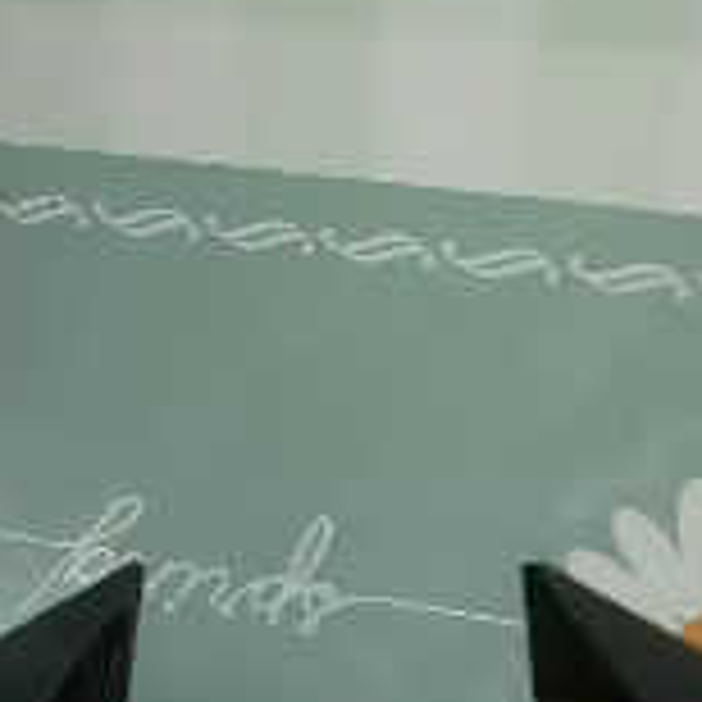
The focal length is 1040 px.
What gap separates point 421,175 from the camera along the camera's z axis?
0.996ft

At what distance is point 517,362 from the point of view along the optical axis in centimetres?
31.5

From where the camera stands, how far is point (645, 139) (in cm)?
29.0

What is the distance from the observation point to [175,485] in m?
0.348

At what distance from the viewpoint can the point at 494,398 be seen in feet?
1.047

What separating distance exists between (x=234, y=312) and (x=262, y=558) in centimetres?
8.6

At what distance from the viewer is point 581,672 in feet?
0.543

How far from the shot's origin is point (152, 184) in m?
0.319

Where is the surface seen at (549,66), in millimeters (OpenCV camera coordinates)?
(54, -77, 289)

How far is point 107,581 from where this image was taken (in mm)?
181

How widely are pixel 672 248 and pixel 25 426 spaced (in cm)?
21.5

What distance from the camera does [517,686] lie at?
346 mm

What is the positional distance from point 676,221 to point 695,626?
12.7 centimetres

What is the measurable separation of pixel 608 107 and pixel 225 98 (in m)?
0.108

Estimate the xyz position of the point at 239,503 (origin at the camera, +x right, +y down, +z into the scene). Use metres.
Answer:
(-0.037, 0.051, 0.346)

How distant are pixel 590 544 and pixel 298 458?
9.6 cm

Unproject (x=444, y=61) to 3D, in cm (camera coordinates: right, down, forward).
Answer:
(2.6, -8.0, 29.3)

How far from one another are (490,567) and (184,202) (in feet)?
0.493
